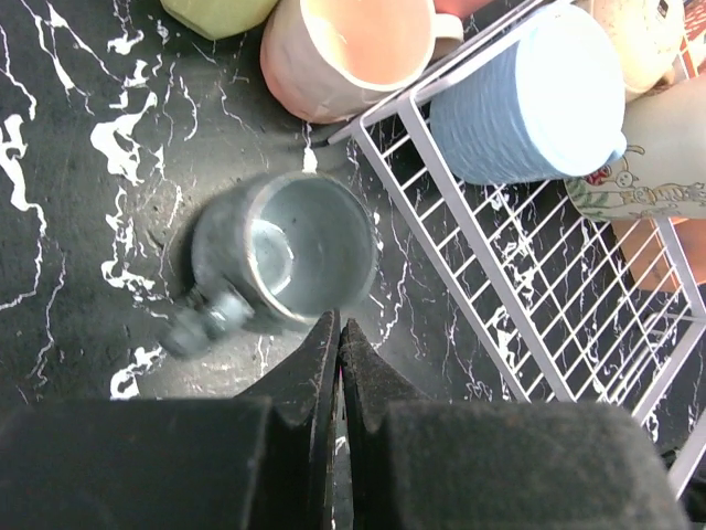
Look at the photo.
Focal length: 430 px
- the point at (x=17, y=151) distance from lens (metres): 0.238
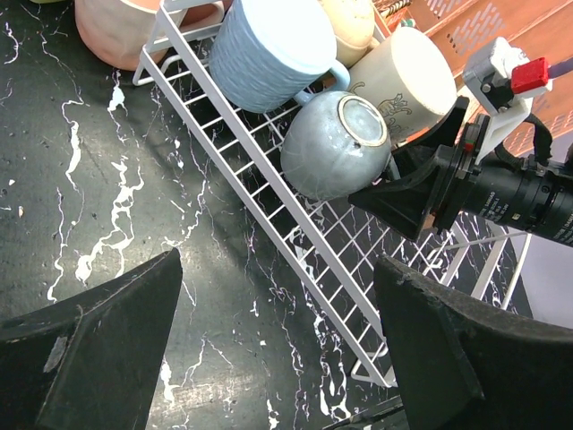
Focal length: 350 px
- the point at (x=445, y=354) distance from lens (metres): 0.083
